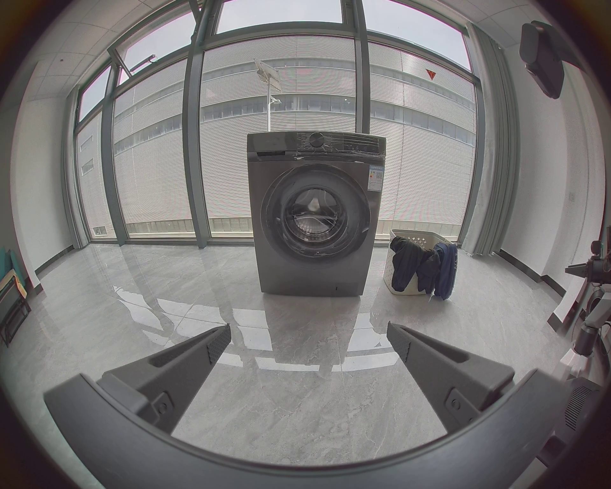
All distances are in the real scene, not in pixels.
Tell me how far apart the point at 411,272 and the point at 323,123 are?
1.292m

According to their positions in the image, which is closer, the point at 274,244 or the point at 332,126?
the point at 274,244

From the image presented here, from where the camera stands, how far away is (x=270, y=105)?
3.657ft

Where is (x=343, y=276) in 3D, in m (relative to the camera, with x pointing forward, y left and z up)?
(0.859, -0.205, -0.173)

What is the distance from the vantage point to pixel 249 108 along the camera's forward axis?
1.123 metres

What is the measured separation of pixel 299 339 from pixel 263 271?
38.9 centimetres

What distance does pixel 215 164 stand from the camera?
1.327 m

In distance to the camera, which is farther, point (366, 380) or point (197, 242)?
point (197, 242)

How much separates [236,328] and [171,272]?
852mm

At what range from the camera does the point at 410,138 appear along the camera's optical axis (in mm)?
1209

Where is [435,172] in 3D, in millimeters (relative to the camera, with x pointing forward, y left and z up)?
(1326, -1319, 734)

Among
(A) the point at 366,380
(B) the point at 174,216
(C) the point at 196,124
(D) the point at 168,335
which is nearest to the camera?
(A) the point at 366,380

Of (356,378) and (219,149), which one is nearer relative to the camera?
(356,378)

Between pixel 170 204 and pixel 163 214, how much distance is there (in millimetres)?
174

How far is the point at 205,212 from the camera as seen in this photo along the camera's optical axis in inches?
59.19

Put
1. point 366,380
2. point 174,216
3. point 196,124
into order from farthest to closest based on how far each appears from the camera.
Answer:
point 174,216 > point 196,124 > point 366,380

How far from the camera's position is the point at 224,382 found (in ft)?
1.534

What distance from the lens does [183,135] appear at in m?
1.065

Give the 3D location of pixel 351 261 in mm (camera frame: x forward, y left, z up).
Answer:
(819, -234, -89)

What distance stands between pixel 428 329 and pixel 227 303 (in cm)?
109.5

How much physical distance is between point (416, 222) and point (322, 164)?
4.748 feet

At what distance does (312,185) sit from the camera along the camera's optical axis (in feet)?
2.218

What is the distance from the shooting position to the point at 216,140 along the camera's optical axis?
1.234 meters
